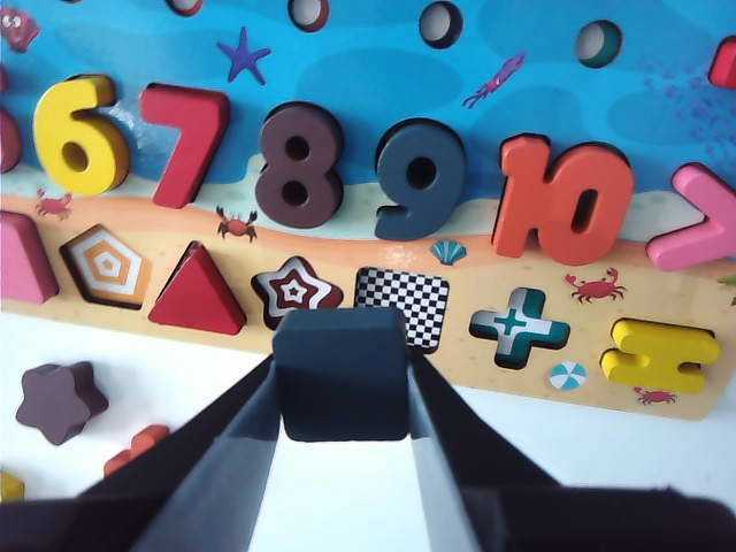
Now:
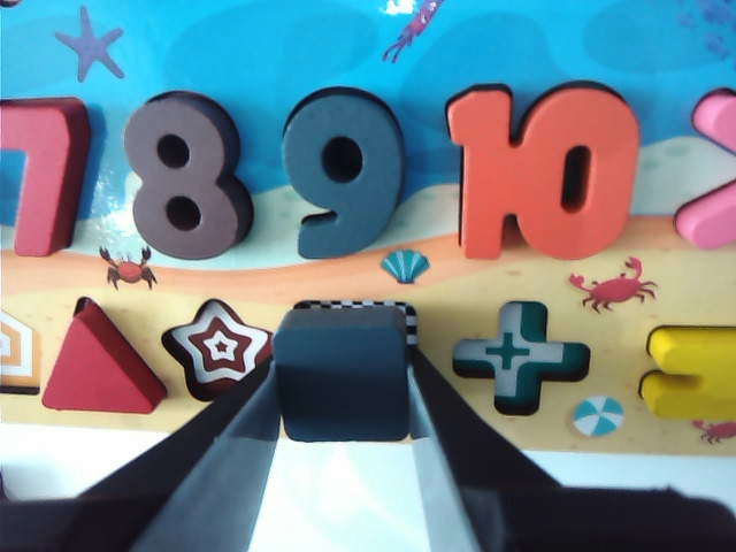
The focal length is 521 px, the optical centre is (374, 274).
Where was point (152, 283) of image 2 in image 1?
[253, 238]
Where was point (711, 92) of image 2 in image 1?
[688, 164]
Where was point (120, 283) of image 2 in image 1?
[227, 234]
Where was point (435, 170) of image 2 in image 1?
[484, 187]
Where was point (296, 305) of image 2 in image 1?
[359, 269]
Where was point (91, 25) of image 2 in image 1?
[247, 42]
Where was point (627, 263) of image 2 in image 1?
[608, 272]
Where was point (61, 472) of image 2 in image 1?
[147, 372]
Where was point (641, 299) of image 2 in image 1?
[613, 297]
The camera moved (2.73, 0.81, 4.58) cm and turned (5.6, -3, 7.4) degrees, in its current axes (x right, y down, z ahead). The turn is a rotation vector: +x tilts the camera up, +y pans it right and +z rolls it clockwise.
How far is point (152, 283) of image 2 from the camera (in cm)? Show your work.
In image 1: (253, 238)
Lens distortion: small
With the camera's turn undone = (253, 238) rotated by (-5.6, 3, -7.4) degrees = (281, 303)
Shift in x = 281 - 152 = 129 px
Pixels from centre = 281 - 374 = -93 px
Depth = (focal length * move right - pixels from centre * move ahead) / shift = (521 * 2.73 - (-93) * 4.58) / 129 = (1422.33 - (-425.94)) / 129 = 1848.27 / 129 = 14.3 cm
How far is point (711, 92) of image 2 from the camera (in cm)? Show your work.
In image 1: (688, 164)
Lens distortion: small
With the camera's turn undone = (688, 164) rotated by (-5.6, 3, -7.4) degrees = (706, 172)
Shift in y = 172 - 92 = 80 px
Pixels from centre = 172 - 274 = -102 px
Depth = (focal length * move down - pixels from centre * move ahead) / shift = (521 * 0.81 - (-102) * 4.58) / 80 = (422.01 - (-467.16)) / 80 = 889.17 / 80 = 11.1 cm
